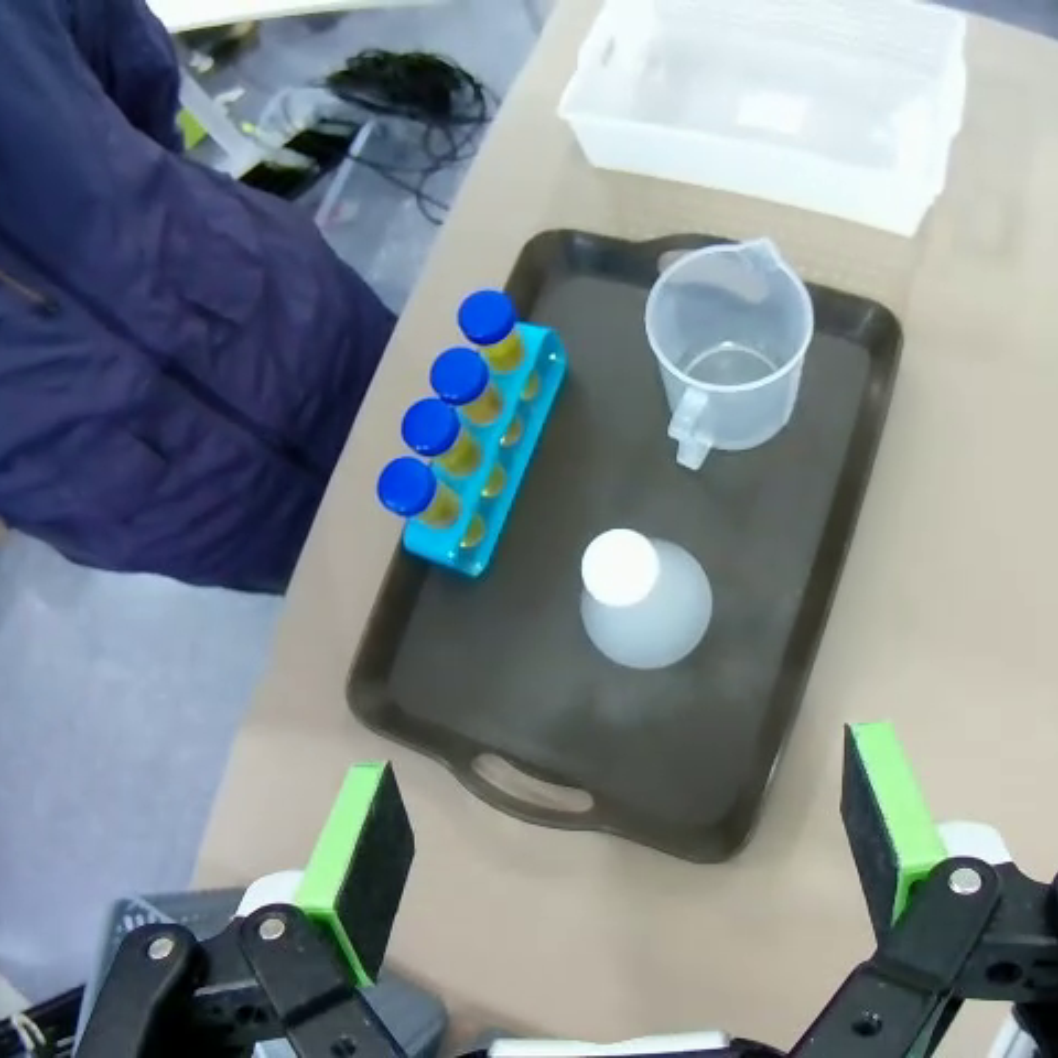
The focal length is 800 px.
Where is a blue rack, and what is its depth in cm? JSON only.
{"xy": [437, 545], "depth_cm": 50.8}
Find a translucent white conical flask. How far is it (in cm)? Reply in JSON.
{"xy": [646, 596], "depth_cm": 39.5}
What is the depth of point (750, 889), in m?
0.47
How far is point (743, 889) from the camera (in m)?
0.47
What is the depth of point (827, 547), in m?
0.50
